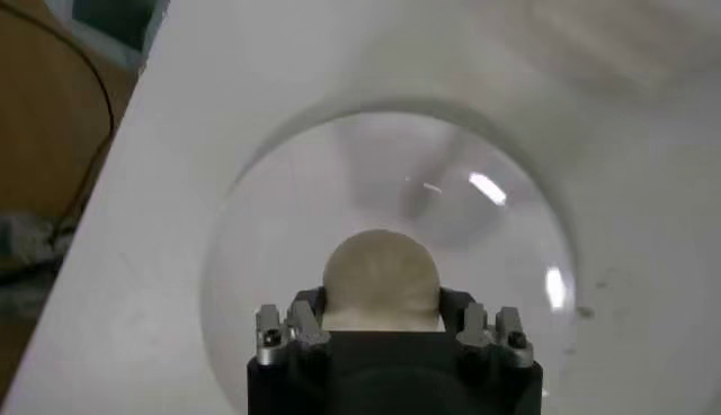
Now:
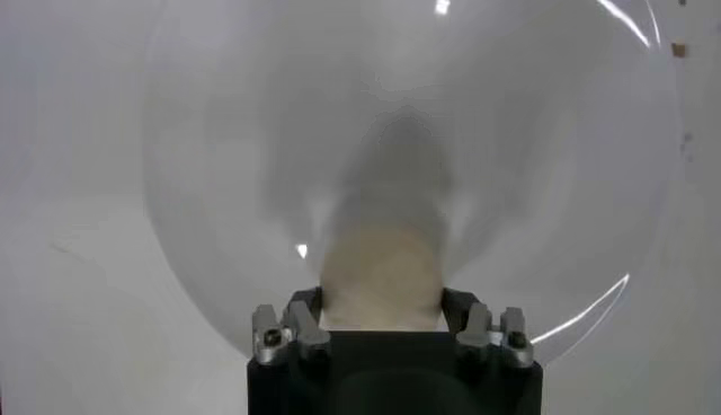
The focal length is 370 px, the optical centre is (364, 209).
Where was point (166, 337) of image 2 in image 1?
[169, 346]
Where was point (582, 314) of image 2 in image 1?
out of view
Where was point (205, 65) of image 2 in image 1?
[281, 193]
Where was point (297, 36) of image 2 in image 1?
[350, 198]
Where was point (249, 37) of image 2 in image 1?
[318, 186]
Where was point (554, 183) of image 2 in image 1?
hidden
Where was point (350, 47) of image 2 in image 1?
[381, 219]
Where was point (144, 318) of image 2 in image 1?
[160, 327]
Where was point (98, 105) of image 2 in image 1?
[196, 175]
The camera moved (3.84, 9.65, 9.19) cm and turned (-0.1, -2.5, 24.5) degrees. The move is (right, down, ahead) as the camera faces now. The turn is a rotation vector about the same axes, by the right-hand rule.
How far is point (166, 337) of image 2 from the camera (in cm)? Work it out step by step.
Same point in image 1: (169, 346)
Lens distortion: small
Without the rotation = (169, 346) rotated by (0.1, 2.5, -24.5) degrees = (261, 407)
Disparity in x = 261 − 166 = 95 px
Pixels from centre = 261 − 364 = -103 px
Depth = (focal length × move right − pixels from centre × move ahead) / disparity = (370 × 3.84 − (-103) × 9.19) / 95 = (1420.8 − (-946.57)) / 95 = 2367.37 / 95 = 24.9 cm
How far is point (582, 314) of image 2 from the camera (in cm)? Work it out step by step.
Same point in image 1: out of view, so can't triangulate
Depth by eye ≈ 24.1 cm
